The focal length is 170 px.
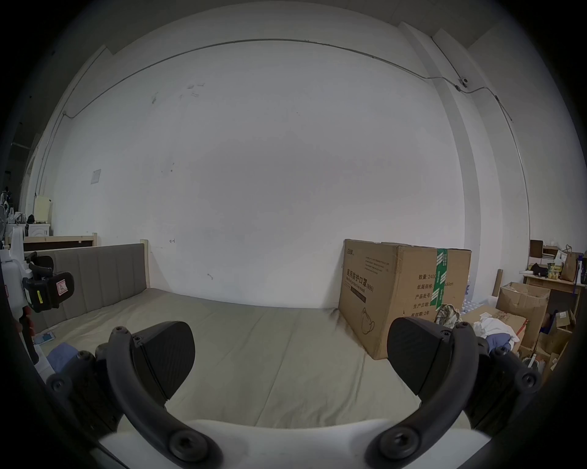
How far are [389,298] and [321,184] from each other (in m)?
0.840

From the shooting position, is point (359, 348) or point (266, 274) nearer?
point (359, 348)

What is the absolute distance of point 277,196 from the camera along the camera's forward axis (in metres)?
1.135

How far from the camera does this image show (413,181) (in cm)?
118.4

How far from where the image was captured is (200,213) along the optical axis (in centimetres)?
110.8

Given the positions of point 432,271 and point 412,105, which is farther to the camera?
point 412,105

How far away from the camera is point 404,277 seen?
558mm

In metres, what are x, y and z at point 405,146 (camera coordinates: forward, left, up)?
(1.176, -0.970, 0.769)

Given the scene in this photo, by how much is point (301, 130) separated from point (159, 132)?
126.8 cm

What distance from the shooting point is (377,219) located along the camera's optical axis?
1172 mm

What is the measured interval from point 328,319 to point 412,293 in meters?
0.565

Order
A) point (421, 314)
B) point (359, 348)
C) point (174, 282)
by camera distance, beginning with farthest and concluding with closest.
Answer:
point (174, 282) > point (359, 348) > point (421, 314)

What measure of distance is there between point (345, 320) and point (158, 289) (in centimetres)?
141.6

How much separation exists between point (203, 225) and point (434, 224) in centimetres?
187.1

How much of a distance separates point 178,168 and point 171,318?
1062 millimetres

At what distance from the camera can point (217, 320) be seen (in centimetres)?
82.2

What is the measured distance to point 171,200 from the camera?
3.584 feet

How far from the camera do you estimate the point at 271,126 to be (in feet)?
3.688

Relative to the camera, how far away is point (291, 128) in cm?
113.2

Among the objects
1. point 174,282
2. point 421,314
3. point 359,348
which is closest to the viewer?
point 421,314

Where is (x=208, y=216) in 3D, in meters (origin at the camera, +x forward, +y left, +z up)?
(1.112, 0.595, 0.128)

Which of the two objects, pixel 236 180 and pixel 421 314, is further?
pixel 236 180

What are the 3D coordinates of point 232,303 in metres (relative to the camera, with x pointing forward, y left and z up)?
(1.096, 0.422, -0.475)
